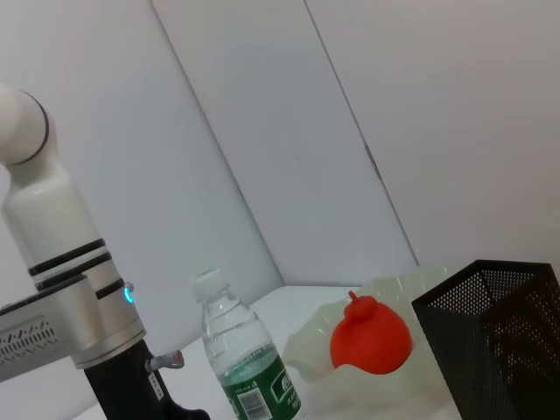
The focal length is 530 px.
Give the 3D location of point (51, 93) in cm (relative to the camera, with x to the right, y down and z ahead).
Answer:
(-38.5, -19.4, 87.7)

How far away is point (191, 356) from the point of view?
877 millimetres

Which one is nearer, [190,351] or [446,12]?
[446,12]

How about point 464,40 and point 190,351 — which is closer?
point 464,40

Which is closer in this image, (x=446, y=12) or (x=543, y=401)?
(x=543, y=401)

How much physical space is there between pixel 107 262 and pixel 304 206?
0.47 metres

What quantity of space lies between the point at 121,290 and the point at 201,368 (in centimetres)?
40.7

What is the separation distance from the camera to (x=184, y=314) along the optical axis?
96.1 centimetres

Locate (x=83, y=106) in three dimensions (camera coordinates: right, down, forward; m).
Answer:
(-0.341, -0.177, 0.901)

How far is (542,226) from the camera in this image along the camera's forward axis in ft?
1.72

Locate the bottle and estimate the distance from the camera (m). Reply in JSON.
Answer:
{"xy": [246, 359], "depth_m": 0.470}

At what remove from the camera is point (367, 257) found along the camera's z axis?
784 mm

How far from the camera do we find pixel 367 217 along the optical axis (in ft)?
2.43

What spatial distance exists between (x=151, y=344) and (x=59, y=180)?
0.57 metres

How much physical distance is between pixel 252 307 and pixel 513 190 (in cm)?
57.8

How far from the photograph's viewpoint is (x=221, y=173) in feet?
3.34

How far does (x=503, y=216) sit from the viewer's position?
1.824ft

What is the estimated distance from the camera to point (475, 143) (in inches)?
21.38
